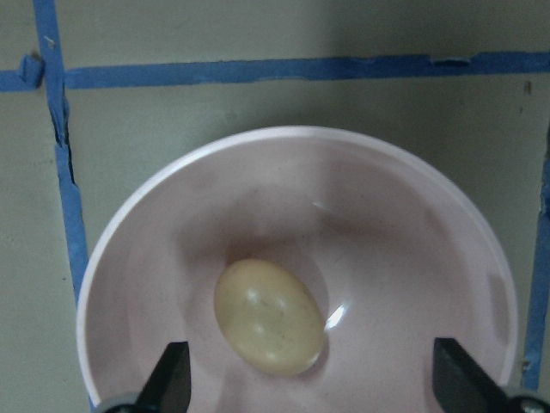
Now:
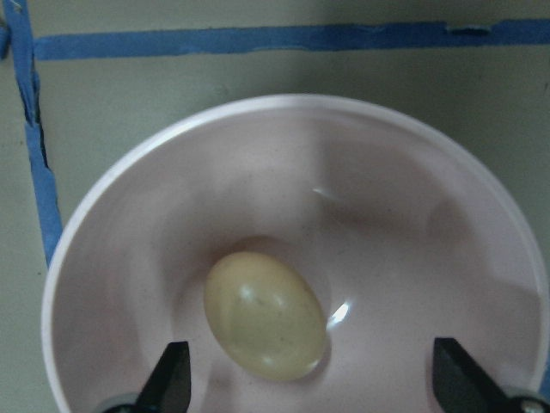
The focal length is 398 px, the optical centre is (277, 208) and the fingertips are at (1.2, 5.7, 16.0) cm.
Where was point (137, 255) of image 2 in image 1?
[156, 261]
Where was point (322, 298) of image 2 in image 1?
[320, 301]
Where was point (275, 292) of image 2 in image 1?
[277, 294]
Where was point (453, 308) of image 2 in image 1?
[438, 309]
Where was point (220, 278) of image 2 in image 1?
[228, 282]
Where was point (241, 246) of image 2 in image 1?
[248, 253]
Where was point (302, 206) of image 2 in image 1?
[303, 218]
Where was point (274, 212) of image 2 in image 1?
[277, 222]
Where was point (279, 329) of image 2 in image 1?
[281, 327]
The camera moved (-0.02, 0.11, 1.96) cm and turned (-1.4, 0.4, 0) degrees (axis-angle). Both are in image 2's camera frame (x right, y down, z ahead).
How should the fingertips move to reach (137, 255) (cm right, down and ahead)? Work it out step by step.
Match in image 1: (156, 261)
Lens distortion: small
Corrected for the turn = (156, 261) rotated by (1.4, -0.4, 0) degrees = (153, 251)
Disparity in x = 153 - 137 = 16 px
Pixels from centre = 153 - 277 = -124 px
Depth = (focal length * move right - pixels from centre * move ahead) / disparity = (398 * (-0.02) - (-124) * 1.96) / 16 = (-7.96 - (-243.04)) / 16 = 235.08 / 16 = 14.7 cm
Right of the camera = (x - centre x) * depth / focal length = (137 - 277) * 14.7 / 398 = -5.2 cm
Down from the camera = (y - centre y) * depth / focal length = (255 - 208) * 14.7 / 398 = 1.7 cm
Offset = (right, down, depth) - fingertips = (-5.2, 1.7, 14.7) - (1.2, 5.7, 16.0) = (-6.4, -4.0, -1.3) cm
Between the fingers? no
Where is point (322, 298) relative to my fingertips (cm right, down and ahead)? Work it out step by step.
Match in image 1: (320, 301)
Lens distortion: small
Corrected for the turn = (320, 301) rotated by (1.4, -0.4, 0) degrees = (317, 291)
Disparity in y = 291 - 298 = -7 px, too small to triangulate
Depth by eye ≈ 18.3 cm
Right of the camera = (x - centre x) * depth / focal length = (322 - 277) * 18.3 / 398 = 2.1 cm
Down from the camera = (y - centre y) * depth / focal length = (298 - 208) * 18.3 / 398 = 4.1 cm
Offset = (right, down, depth) - fingertips = (2.1, 4.1, 18.3) - (1.2, 5.7, 16.0) = (0.9, -1.6, 2.3) cm
Between the fingers? no
